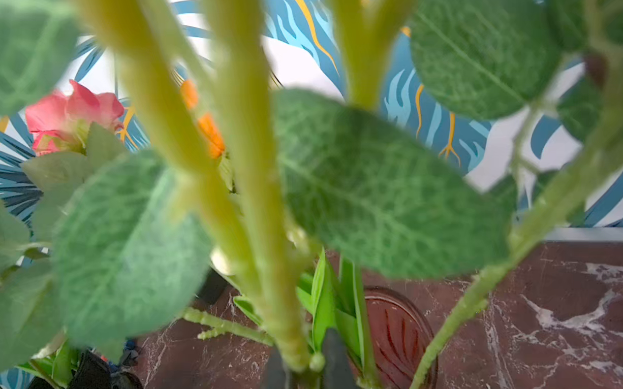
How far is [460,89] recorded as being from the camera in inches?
3.50

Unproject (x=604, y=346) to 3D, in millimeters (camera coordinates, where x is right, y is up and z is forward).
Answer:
(291, -138, 367)

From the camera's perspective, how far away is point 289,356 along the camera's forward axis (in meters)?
0.09

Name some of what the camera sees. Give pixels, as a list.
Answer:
- vase (397, 326)

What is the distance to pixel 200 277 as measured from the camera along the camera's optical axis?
7.5cm

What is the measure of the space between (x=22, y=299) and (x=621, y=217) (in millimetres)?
584

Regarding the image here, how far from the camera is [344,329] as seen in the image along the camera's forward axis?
0.808 ft

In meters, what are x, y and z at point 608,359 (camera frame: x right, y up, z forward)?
(0.287, -0.146, 0.359)

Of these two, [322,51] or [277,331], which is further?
[322,51]

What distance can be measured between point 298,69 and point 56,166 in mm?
325

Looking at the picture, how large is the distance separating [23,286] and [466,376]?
1.368 ft

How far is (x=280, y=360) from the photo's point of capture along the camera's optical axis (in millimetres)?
84

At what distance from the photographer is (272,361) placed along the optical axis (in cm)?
8.6

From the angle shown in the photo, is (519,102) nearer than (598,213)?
Yes

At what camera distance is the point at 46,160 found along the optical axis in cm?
24.0

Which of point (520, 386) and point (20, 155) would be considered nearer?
point (520, 386)

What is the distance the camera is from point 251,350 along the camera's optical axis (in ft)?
1.86

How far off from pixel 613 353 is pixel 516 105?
400 millimetres
